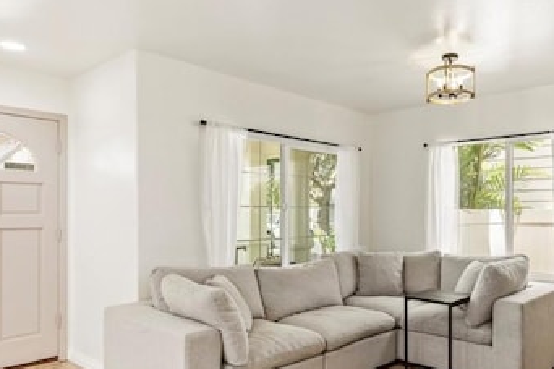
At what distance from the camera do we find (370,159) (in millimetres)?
5337

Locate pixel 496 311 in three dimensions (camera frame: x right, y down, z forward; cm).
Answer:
(158, 91, 310)

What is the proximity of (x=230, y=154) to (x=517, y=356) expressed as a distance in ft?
8.74

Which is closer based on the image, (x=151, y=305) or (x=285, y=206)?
(x=151, y=305)

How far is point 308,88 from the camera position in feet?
14.3

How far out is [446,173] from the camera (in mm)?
4533

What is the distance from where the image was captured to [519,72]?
354 centimetres

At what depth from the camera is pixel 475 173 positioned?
4398 millimetres

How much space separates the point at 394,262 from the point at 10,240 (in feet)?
10.6

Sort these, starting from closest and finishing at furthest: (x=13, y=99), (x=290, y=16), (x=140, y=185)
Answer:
(x=290, y=16) → (x=140, y=185) → (x=13, y=99)

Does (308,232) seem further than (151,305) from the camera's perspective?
Yes

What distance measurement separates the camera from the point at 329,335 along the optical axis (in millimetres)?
3220

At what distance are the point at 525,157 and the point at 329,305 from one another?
2249 mm

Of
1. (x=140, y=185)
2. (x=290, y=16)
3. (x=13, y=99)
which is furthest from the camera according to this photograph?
(x=13, y=99)

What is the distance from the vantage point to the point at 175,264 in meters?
3.67

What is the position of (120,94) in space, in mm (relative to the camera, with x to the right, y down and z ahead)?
(-1106, -646, 3716)

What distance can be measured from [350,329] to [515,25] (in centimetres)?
232

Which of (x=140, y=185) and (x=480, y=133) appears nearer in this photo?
(x=140, y=185)

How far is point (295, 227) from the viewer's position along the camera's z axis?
468cm

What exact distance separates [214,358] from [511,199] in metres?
3.06

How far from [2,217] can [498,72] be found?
408 centimetres

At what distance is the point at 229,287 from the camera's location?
3163 mm

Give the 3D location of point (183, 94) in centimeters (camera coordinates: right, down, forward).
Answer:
(-68, -68, 380)
